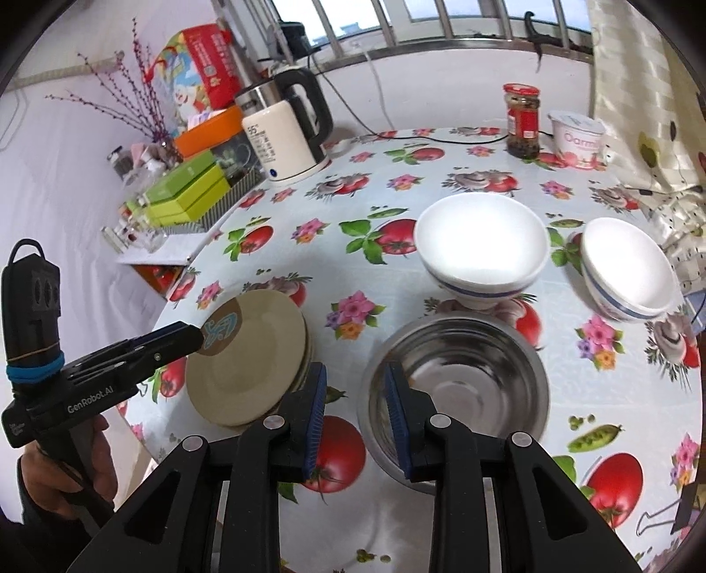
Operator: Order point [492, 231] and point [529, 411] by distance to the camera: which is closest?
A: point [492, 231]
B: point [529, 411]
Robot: B
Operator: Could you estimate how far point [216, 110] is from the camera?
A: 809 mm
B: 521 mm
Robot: B
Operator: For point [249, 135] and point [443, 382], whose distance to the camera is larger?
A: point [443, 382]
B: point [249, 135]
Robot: B
